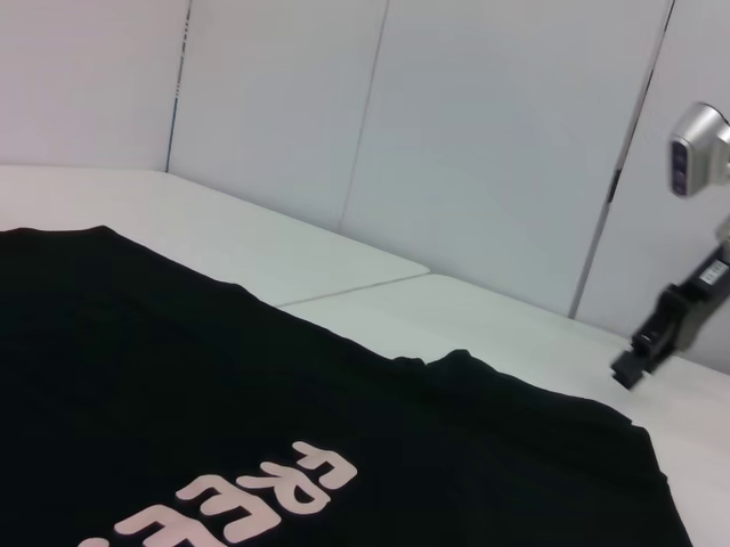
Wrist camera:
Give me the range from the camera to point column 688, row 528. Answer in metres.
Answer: 0.448 metres
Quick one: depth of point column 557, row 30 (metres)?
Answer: 0.862 metres
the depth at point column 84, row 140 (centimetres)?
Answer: 107.5 centimetres
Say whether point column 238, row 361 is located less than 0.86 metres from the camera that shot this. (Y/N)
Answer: Y
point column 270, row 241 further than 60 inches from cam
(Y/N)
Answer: N
